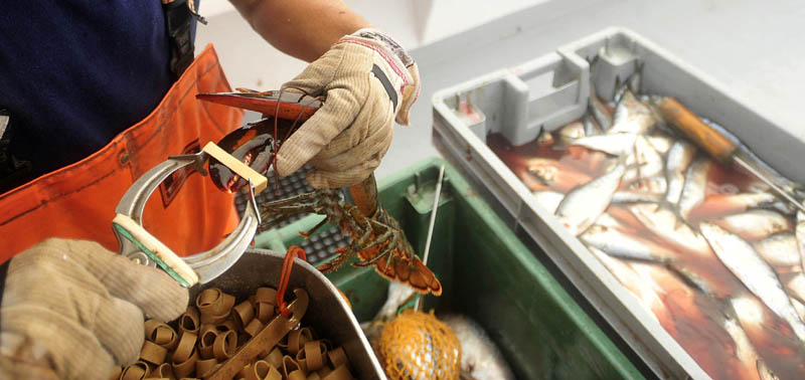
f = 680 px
Query: Estimate the distance between the camera and the live lobster. Give it in millimetres. Digits only.
Result: 844
Query: Is the silver fish located at <625, 244> or the beige work glove located at <350, 110> the nearer one?
Result: beige work glove
Query: I want the one farther from the camera, the surface at <140, 306> or the lobster claw located at <260, 132>.
Result: lobster claw located at <260, 132>
Query: Work out how far the surface at <318, 22> is from the camera's viewpoint. Give it in millimetres. Digits only.
Result: 808
